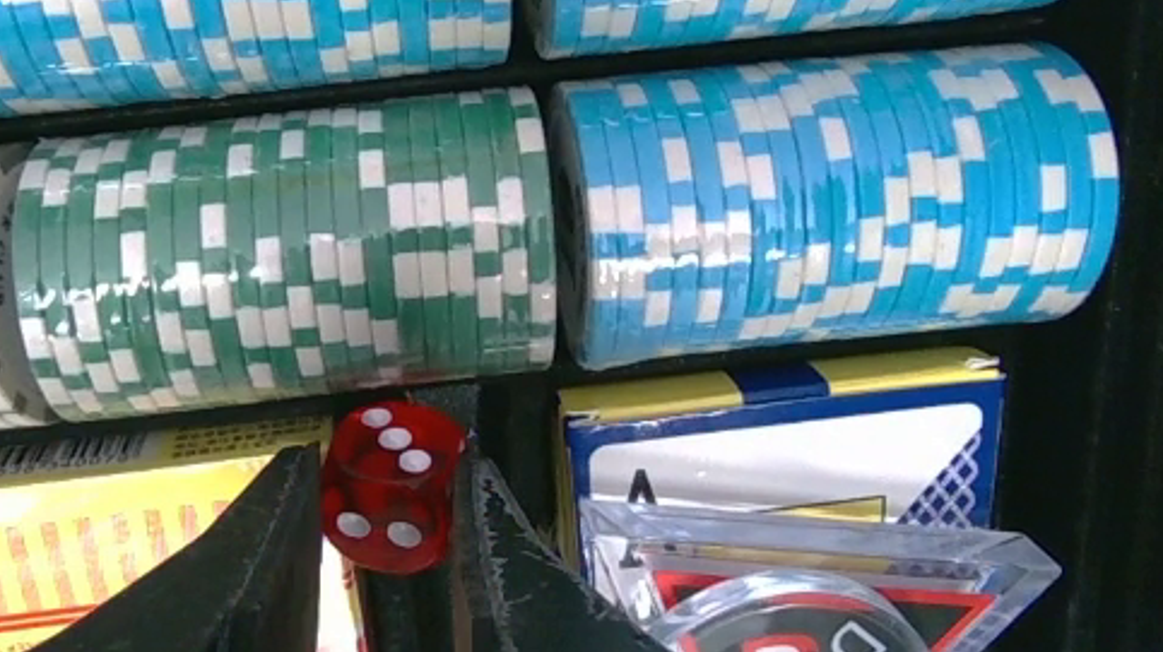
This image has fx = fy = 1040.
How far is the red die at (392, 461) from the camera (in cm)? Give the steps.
Physical span ≈ 2.5 cm
Edges: (374, 568), (403, 402)
Span in pixels = √((403 − 374)² + (568 − 402)²) = 169 px
Distance from the camera = focal length × physical span ÷ span in pixels = 1040 × 2.5 ÷ 169 = 15.4 cm
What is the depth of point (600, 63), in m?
0.141
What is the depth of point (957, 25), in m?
0.140
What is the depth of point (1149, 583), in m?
0.153
